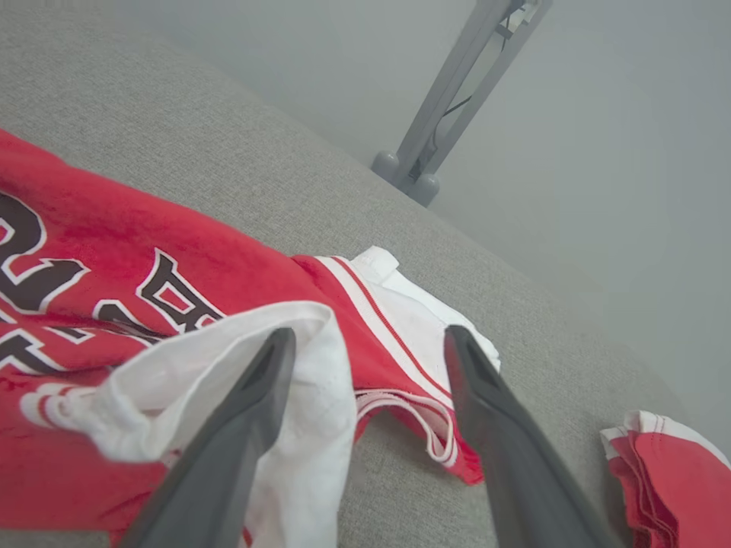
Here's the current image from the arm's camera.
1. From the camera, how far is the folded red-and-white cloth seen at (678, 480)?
about 209 mm
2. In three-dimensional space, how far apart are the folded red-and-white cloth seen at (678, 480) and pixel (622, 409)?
about 98 mm
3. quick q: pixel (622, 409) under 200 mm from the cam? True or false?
false
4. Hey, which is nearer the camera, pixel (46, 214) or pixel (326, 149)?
pixel (46, 214)
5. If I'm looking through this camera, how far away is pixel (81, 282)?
about 149 mm
